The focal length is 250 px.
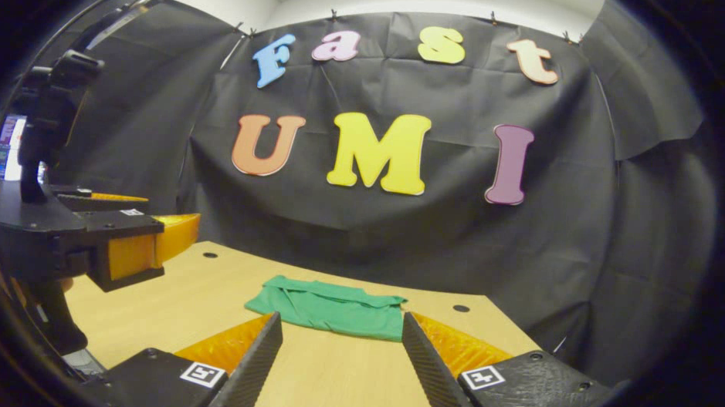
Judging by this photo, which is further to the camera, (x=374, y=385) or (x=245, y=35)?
(x=245, y=35)

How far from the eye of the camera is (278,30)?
39.72 inches

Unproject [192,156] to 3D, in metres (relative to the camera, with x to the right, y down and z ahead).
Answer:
(-0.795, -0.262, 0.947)

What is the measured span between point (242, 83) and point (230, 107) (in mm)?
174

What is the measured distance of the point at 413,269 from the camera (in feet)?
2.68

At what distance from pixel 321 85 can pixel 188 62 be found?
29.45 inches

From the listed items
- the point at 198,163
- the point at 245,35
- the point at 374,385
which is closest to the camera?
the point at 374,385

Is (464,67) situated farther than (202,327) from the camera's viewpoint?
Yes

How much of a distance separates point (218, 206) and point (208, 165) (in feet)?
0.72

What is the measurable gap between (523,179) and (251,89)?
4.072ft

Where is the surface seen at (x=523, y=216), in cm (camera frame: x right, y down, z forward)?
(55.4, 4.8, 71.4)

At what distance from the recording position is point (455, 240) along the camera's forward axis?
0.78 metres

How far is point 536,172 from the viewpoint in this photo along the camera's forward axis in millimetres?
697

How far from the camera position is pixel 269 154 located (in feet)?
3.03

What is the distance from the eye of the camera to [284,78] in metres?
0.97

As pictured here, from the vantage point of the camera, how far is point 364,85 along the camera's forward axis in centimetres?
86.5

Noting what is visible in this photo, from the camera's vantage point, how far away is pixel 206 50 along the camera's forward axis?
877 mm

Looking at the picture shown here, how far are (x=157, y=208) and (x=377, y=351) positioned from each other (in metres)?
1.06

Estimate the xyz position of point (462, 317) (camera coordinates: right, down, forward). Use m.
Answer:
(0.285, 0.357, 0.578)

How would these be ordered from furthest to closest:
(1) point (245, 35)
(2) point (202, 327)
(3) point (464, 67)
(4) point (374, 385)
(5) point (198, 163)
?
(1) point (245, 35) → (5) point (198, 163) → (3) point (464, 67) → (2) point (202, 327) → (4) point (374, 385)

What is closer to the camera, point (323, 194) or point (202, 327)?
point (202, 327)

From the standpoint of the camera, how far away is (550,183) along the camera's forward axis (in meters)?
0.68

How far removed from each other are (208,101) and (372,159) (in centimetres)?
91.4
